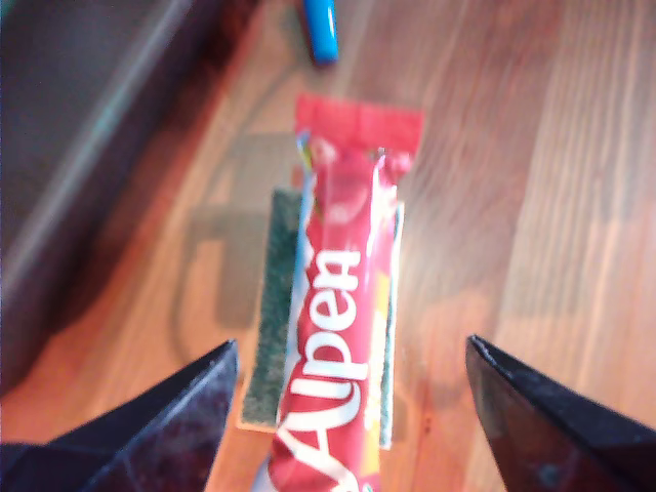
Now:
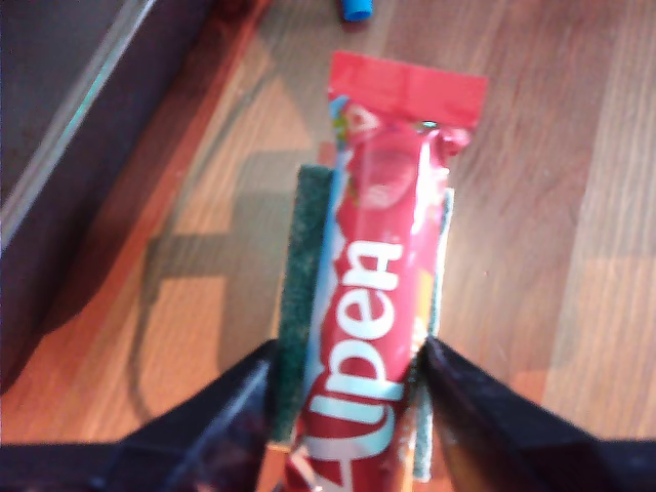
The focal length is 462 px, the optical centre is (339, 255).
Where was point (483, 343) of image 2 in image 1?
[434, 337]
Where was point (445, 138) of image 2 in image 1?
[393, 163]
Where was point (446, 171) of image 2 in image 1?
[395, 190]
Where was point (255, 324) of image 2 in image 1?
[239, 322]
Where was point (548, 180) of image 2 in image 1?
[491, 196]
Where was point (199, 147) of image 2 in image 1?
[189, 171]
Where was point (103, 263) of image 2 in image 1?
[105, 272]
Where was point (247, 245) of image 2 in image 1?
[231, 255]
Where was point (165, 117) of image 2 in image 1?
[160, 145]
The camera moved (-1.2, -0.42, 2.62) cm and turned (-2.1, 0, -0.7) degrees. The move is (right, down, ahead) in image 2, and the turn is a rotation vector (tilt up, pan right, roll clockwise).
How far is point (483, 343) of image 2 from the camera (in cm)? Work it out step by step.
Match in image 1: (434, 337)
Lens distortion: small
Corrected for the turn = (434, 337) rotated by (2.1, 0, 0.7) degrees = (433, 321)
Parallax in x = 433 - 483 = -50 px
Pixels from centre = 433 - 339 = 94 px
Depth = (focal length * move right - pixels from centre * move ahead) / parallax = (462 * (-1.2) - 94 * 2.62) / (-50) = (-554.4 - 246.28) / (-50) = -800.68 / (-50) = 16.0 cm
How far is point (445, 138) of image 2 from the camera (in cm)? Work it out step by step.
Match in image 1: (393, 163)
Lens distortion: small
Corrected for the turn = (393, 163) rotated by (2.1, 0, 0.7) degrees = (395, 146)
Parallax in x = 395 - 445 = -50 px
Pixels from centre = 395 - 339 = 56 px
Depth = (focal length * move right - pixels from centre * move ahead) / parallax = (462 * (-1.2) - 56 * 2.62) / (-50) = (-554.4 - 146.72) / (-50) = -701.12 / (-50) = 14.0 cm
